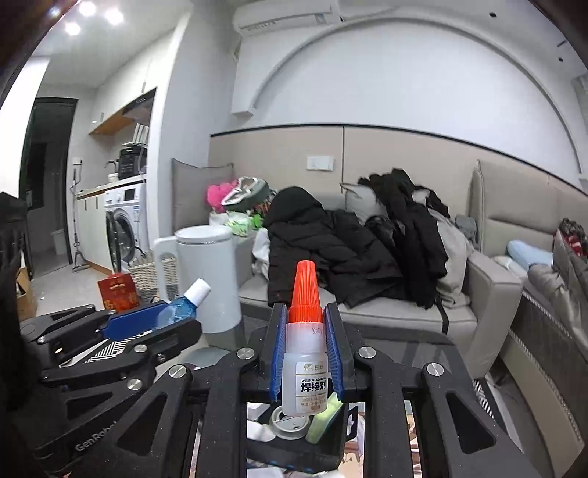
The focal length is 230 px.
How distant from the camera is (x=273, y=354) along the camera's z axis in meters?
0.084

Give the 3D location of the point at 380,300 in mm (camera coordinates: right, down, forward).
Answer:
(283, 173, 798)

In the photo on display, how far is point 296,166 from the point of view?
138.8 centimetres

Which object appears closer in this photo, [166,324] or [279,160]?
[166,324]

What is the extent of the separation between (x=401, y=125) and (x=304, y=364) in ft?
4.951

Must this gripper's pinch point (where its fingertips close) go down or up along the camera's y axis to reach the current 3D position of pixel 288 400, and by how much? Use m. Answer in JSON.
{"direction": "down", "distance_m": 0.036}

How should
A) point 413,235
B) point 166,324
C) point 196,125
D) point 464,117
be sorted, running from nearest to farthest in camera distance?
point 166,324
point 413,235
point 464,117
point 196,125

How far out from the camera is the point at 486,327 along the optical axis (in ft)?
2.025

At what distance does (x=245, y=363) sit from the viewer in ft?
0.245

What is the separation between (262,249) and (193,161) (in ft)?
3.091

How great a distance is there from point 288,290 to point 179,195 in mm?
975

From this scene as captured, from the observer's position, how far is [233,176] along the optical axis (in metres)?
1.479

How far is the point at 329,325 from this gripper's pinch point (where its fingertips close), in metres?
0.027

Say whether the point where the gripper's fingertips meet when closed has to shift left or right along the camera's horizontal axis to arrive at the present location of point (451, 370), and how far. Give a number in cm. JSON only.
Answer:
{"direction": "right", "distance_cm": 29.0}

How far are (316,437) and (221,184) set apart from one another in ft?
4.790

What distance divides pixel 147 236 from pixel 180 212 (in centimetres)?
28.7

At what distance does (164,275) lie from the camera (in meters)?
0.417

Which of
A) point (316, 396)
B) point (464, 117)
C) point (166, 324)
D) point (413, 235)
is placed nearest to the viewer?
point (316, 396)

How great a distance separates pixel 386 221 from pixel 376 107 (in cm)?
88.1

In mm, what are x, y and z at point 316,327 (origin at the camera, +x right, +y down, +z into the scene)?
(6, 37, 110)

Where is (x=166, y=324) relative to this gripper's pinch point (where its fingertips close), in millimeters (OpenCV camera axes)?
(-98, 12, 2)

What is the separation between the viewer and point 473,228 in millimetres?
1015

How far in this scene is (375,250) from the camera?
821 mm

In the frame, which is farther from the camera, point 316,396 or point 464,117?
point 464,117

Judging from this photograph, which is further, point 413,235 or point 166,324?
point 413,235

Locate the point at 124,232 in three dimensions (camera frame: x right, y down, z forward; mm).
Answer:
(-1254, -154, 1196)

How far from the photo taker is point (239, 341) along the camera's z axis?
43.9cm
